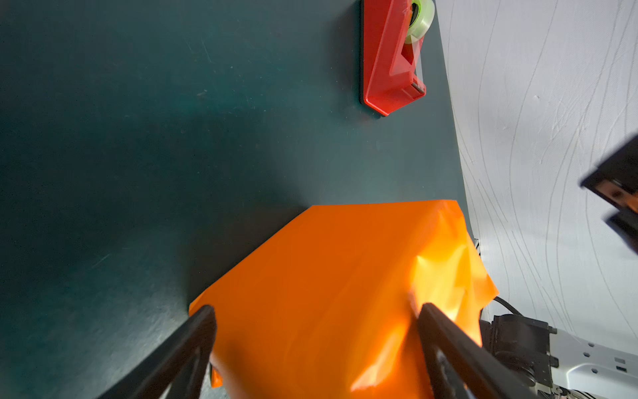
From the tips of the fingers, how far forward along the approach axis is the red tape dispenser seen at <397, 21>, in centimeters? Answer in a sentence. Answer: Along the tool axis, the red tape dispenser seen at <397, 21> sits beyond the tool tip by 26.8 centimeters.
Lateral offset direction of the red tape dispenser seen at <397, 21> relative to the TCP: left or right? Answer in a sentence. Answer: The side of the gripper that the red tape dispenser seen at <397, 21> is on is the right.
